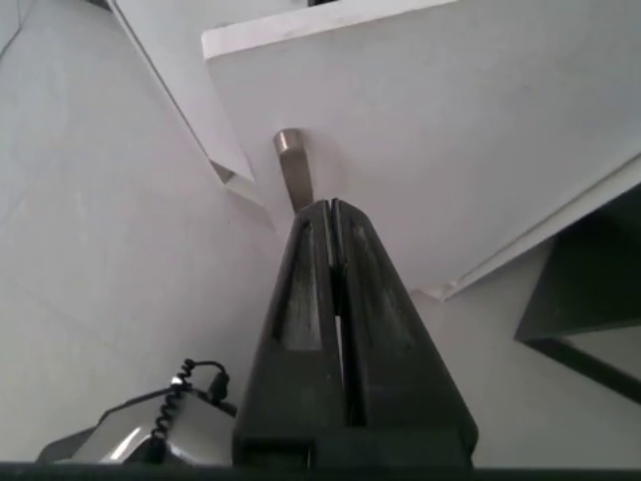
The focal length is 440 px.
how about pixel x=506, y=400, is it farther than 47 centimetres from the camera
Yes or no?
yes

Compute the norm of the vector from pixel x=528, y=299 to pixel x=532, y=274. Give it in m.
~0.061 metres

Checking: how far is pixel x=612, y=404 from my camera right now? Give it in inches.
~37.0 inches

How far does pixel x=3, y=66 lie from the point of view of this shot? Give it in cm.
~139.0 centimetres

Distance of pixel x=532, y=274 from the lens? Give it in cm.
~103.8 centimetres

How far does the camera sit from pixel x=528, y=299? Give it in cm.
~102.2 centimetres

